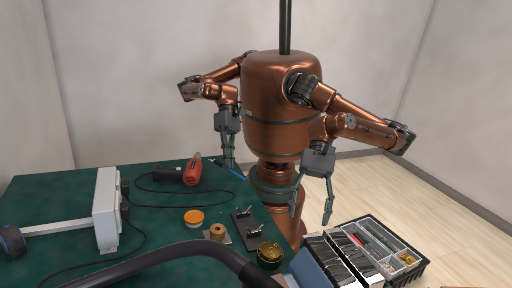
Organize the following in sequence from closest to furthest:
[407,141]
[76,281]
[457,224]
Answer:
1. [76,281]
2. [407,141]
3. [457,224]

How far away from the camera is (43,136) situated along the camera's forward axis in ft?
4.656

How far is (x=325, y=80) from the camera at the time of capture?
8.329 ft

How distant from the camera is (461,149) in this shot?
2485mm

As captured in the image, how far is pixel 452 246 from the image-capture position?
6.648 feet

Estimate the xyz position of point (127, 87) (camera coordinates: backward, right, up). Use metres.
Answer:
(-1.946, -0.876, 0.385)

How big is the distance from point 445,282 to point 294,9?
2084 mm

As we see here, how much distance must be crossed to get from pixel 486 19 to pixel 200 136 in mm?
2434

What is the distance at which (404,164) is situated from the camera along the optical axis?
3.018 metres

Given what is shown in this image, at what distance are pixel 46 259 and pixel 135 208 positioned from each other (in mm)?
256

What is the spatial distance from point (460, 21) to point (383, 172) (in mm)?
1475

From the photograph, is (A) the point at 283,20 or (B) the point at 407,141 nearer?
(B) the point at 407,141

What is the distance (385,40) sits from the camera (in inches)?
102.07

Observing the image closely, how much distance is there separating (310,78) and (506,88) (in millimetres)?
2000

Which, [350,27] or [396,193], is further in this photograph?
[396,193]

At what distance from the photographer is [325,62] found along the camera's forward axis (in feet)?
8.055

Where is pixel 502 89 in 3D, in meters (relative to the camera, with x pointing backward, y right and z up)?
(-2.174, 1.877, 0.415)

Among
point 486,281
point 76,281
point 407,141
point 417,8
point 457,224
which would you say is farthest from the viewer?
point 417,8

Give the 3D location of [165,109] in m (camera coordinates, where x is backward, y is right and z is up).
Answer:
(-2.112, -0.670, 0.255)

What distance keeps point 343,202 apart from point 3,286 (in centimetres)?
216.1

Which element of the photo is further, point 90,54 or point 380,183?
point 380,183

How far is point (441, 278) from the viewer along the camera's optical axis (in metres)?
1.760

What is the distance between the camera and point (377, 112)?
2.965 m
